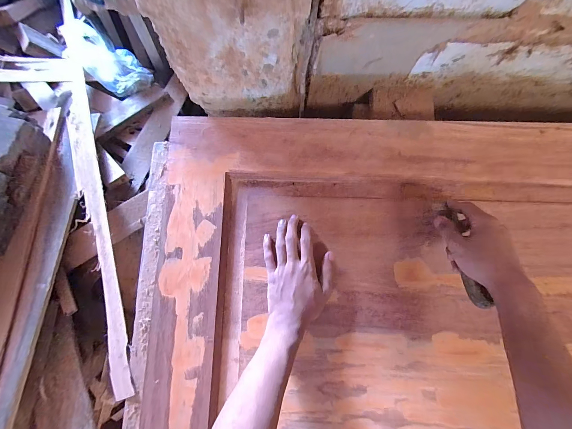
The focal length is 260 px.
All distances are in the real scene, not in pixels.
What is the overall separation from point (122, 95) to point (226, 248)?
0.663 metres

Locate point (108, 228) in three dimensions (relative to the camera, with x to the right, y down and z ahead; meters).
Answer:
(-0.377, 0.029, 0.562)

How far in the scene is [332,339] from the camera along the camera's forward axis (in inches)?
16.10

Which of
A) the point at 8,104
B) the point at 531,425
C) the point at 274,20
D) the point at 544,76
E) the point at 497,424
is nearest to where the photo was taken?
the point at 531,425

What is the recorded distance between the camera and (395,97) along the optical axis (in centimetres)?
56.6

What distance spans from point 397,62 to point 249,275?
479 mm

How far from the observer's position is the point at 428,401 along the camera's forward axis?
39.5 centimetres

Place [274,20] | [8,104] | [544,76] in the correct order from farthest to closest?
[8,104]
[544,76]
[274,20]

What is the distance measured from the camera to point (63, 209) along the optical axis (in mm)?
588

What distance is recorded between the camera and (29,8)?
863 millimetres

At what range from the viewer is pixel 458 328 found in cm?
40.5

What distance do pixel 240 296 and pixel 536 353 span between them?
364 millimetres

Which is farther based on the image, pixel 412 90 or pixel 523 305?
pixel 412 90

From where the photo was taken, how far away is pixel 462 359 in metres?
0.402

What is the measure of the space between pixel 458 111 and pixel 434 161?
315 mm

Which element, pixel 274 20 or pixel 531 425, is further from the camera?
pixel 274 20

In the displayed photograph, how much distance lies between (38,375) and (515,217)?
3.085ft

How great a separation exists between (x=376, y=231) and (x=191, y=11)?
399mm

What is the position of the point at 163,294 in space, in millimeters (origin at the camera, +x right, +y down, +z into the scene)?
(-194, 128, 419)

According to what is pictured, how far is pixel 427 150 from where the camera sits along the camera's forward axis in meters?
0.446

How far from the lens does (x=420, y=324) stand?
0.410 metres

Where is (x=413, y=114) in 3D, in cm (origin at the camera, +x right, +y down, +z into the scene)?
(27.2, -21.3, 56.2)

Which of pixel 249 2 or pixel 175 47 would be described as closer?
pixel 249 2
